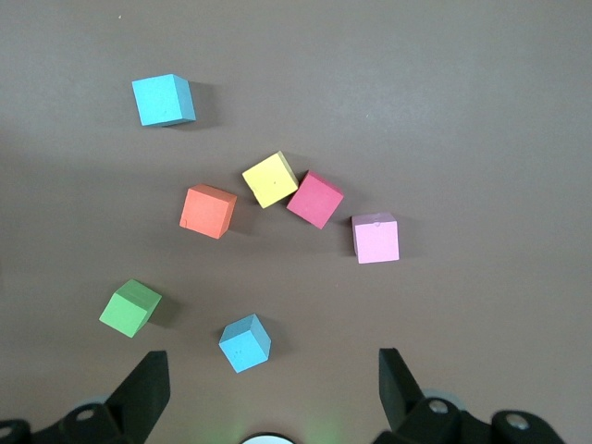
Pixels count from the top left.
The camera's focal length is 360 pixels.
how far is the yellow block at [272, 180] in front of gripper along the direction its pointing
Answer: 350 mm
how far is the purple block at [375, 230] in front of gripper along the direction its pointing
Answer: 351 mm
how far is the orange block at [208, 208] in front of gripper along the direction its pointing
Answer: 363 mm
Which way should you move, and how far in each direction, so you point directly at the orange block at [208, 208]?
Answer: Left: 115 mm / up: 40 mm
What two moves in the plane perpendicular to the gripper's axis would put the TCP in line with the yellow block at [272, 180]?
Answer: Left: 22 mm / up: 79 mm
